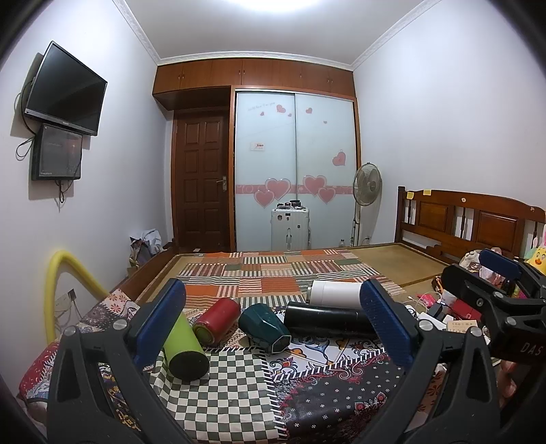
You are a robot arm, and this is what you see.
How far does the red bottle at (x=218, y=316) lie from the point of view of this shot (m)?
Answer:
About 0.371 m
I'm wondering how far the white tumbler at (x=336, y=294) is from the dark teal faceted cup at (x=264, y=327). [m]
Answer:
About 0.170 m
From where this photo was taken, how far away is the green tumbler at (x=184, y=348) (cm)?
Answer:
About 24.5 cm
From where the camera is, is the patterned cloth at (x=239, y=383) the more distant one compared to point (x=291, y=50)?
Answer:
No
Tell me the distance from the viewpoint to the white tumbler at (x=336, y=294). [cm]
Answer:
About 40.8 cm
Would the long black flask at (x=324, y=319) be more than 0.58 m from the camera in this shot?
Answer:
No
